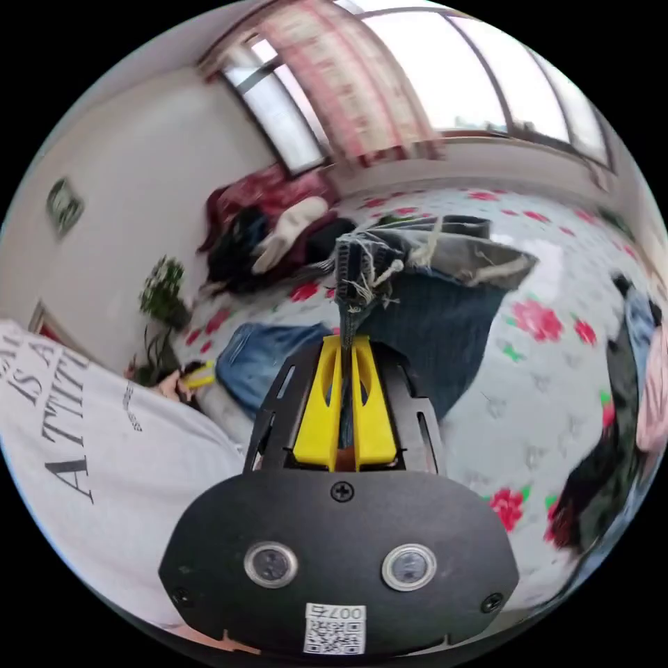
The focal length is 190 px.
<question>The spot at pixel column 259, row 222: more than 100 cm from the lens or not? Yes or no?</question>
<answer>no</answer>
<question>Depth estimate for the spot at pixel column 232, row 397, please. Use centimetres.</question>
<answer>about 53 cm</answer>
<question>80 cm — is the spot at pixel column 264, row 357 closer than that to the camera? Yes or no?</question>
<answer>yes</answer>
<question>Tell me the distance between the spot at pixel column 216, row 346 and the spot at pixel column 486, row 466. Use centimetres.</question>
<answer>about 97 cm</answer>
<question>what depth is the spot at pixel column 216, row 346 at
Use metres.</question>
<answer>about 0.77 m</answer>
